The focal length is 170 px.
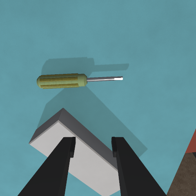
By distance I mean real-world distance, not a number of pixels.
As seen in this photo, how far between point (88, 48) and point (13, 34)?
0.271 feet

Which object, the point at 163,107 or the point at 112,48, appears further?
the point at 163,107

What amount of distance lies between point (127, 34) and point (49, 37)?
86mm

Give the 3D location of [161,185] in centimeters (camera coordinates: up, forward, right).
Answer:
(-15.8, 30.5, 11.6)

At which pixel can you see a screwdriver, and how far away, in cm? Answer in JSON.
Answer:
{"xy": [69, 80], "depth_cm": 19.8}

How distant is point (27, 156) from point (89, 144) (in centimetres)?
11.5

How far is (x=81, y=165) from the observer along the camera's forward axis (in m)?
0.238

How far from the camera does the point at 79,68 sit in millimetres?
207

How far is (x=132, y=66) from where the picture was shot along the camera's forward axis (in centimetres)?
20.4

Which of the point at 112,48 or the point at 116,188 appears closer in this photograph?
the point at 112,48

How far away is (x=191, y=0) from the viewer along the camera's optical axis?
0.171 metres

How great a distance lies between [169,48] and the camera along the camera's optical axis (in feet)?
0.636

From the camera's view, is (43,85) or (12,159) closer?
(43,85)

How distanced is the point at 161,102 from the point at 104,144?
0.105m

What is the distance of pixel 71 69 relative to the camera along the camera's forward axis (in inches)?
8.18

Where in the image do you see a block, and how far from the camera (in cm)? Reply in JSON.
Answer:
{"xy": [87, 153], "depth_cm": 22.8}

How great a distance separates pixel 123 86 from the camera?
0.217 m

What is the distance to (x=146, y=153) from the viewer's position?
26.9 centimetres

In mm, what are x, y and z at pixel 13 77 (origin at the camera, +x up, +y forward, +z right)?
(26, 213, -103)
